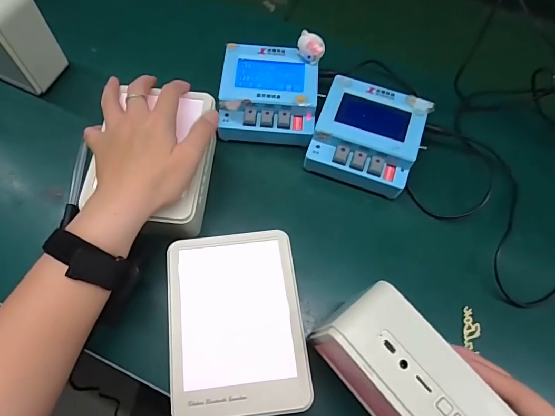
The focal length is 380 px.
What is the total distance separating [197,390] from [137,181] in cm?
16.2

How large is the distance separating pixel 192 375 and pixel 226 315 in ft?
0.164

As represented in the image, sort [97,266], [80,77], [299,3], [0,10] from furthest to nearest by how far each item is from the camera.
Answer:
[299,3], [80,77], [0,10], [97,266]

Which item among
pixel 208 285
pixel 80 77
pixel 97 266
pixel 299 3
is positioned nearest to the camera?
pixel 97 266

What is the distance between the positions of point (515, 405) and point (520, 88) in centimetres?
34.3

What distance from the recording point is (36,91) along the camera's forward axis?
1.370 ft

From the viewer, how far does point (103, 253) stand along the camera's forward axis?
0.912 ft

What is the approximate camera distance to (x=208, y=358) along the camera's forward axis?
0.288 meters

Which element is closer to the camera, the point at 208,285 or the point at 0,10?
the point at 208,285

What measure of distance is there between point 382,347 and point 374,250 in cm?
15.5

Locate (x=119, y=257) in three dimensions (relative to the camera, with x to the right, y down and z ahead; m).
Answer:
(-0.121, 0.038, 0.286)

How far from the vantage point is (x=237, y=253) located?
323mm

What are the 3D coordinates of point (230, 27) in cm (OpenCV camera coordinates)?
(-7.0, -26.4, 55.5)

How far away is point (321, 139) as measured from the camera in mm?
389

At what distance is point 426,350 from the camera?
243mm

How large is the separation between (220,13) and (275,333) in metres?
0.462

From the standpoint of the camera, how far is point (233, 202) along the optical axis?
39.5 centimetres

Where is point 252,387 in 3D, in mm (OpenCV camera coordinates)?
(-19, 131, 279)

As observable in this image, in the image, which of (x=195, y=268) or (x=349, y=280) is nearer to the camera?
(x=195, y=268)

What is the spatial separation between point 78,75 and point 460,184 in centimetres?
46.6

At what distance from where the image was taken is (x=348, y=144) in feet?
1.257

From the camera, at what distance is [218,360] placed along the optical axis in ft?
0.945
